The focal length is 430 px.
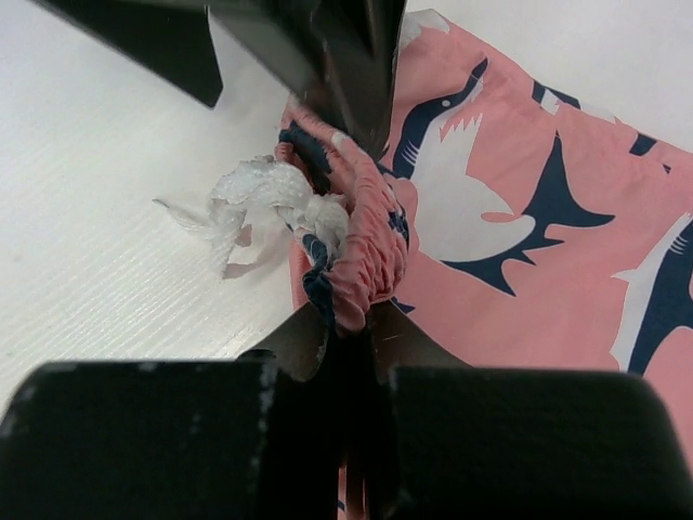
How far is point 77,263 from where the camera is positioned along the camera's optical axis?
21.3 cm

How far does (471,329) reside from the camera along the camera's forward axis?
0.215 m

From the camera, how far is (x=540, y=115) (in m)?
0.246

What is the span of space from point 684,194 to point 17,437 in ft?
1.027

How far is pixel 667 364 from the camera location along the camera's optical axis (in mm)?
218

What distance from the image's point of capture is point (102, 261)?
215mm

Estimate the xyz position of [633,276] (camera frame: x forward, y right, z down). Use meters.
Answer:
(0.230, 0.163, 0.011)

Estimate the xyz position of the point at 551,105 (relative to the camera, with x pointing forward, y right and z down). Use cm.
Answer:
(24.8, 12.4, -9.2)

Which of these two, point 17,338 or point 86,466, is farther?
point 17,338

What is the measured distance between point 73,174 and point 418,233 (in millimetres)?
192

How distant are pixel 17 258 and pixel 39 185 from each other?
41 millimetres

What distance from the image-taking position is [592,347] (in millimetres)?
217

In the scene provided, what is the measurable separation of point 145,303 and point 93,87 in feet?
0.443

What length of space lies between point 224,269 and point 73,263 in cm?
7.8

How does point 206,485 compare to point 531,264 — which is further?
point 531,264

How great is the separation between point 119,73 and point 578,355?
0.306 m

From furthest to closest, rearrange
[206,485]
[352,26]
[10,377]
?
[10,377] → [352,26] → [206,485]

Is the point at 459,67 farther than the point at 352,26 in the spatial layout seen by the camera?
Yes

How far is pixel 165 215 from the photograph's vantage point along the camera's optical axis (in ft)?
0.741

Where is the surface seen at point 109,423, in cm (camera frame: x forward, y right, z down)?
(3.6, -2.1, 1.5)

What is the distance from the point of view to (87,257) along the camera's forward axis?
0.215m

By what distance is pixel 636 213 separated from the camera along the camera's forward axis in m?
0.239

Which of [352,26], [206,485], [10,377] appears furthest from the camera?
[10,377]
